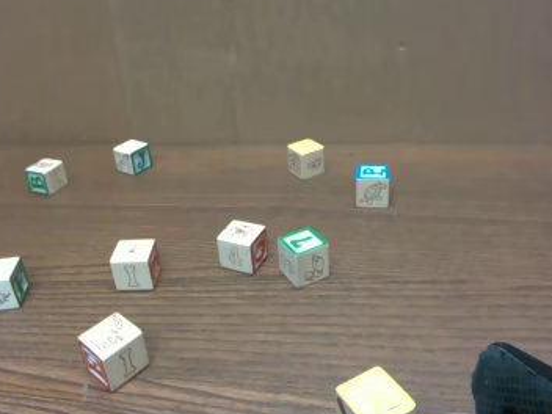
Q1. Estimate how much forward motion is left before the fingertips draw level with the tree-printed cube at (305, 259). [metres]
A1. Roughly 0.256 m ahead of the tips.

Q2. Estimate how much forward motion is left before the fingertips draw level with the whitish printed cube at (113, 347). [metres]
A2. Roughly 0.173 m ahead of the tips.

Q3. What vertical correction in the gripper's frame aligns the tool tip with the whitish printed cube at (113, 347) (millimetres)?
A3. It's 156 mm down in the gripper's frame.

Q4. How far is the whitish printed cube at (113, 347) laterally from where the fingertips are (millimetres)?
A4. Approximately 75 mm left.

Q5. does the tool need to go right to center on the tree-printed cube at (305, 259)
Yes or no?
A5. yes

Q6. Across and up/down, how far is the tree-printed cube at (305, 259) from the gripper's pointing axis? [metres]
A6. It's 0.053 m right and 0.145 m down.

